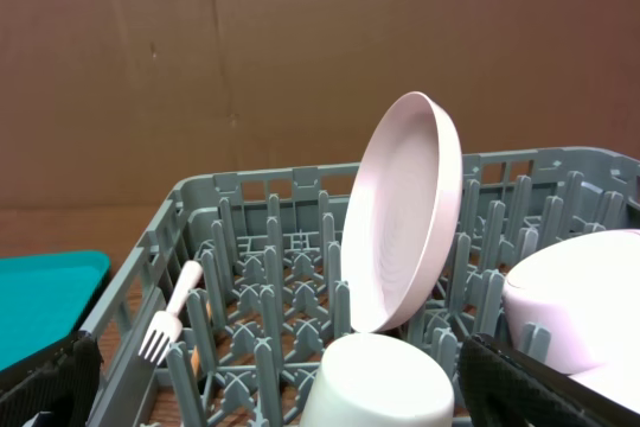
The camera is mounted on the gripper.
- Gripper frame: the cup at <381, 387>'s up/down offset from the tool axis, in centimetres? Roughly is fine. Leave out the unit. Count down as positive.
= 6
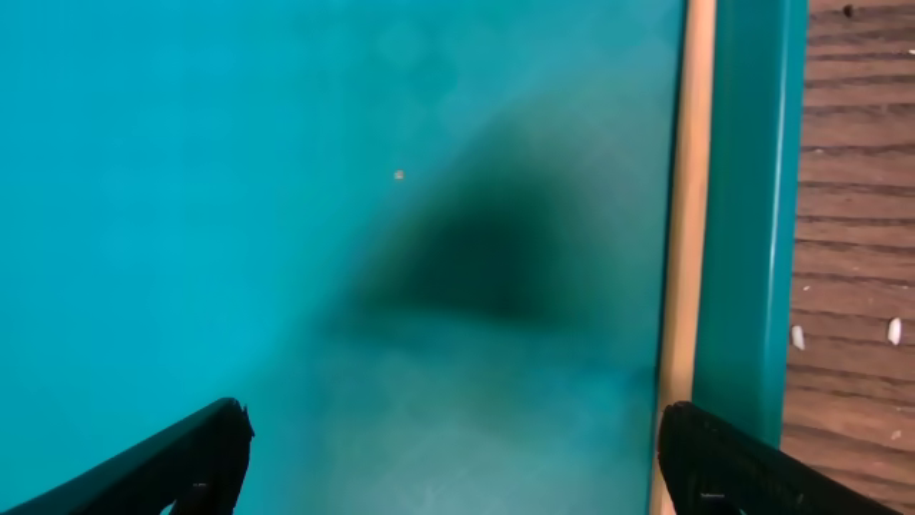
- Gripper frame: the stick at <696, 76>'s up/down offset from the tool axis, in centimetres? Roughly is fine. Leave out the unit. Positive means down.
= -6
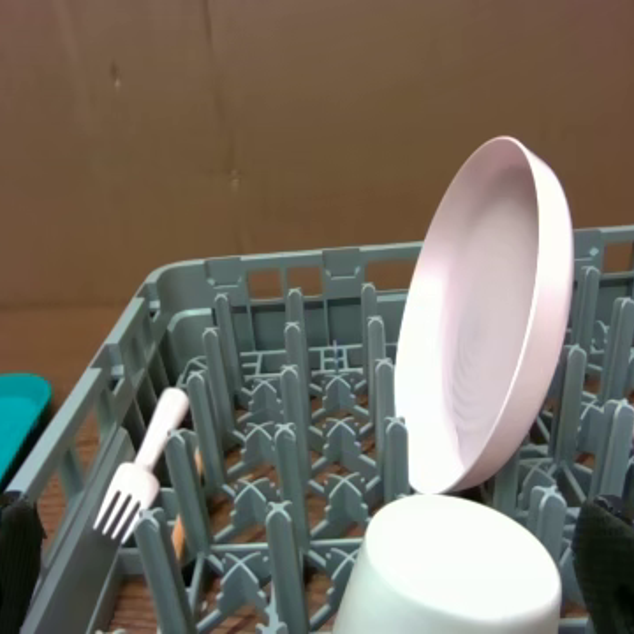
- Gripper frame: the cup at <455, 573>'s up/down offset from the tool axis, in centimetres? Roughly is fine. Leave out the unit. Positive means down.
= 6
